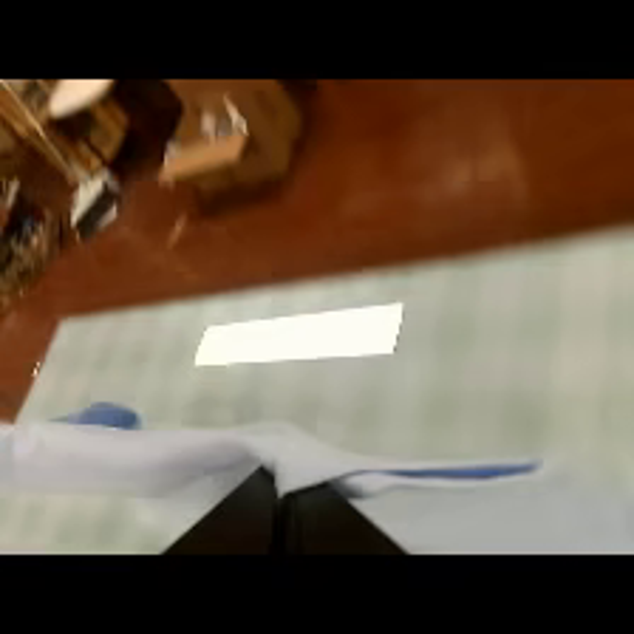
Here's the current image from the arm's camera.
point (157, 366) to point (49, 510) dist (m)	0.22
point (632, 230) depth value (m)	0.56
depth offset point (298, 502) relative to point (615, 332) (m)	-0.36
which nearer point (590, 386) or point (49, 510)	point (590, 386)
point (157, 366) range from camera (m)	0.83
